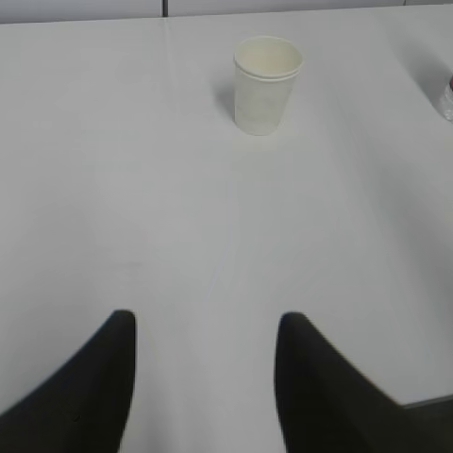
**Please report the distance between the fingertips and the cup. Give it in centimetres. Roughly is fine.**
44 centimeters

